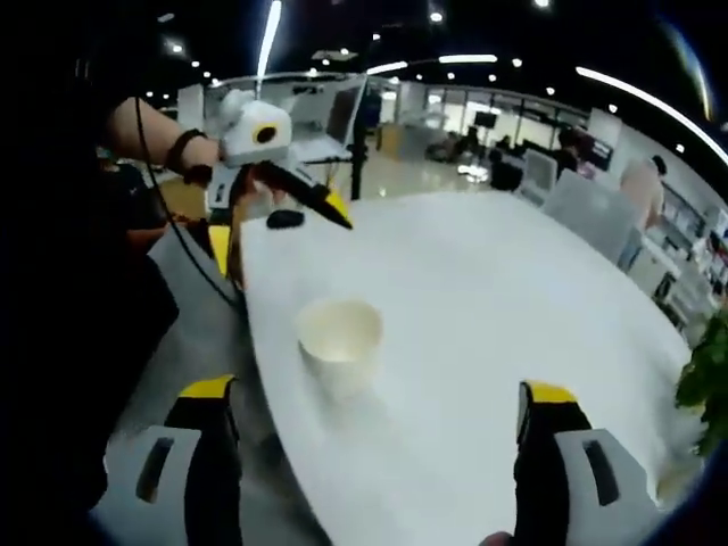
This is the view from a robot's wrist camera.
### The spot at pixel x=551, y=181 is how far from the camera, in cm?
153.7 cm

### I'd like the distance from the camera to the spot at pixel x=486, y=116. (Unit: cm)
347.2 cm

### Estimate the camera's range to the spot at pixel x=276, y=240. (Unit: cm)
51.8 cm

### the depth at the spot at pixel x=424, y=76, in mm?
4556 mm

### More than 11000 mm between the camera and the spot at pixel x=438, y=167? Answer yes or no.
no

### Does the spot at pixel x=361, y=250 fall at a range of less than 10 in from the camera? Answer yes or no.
no

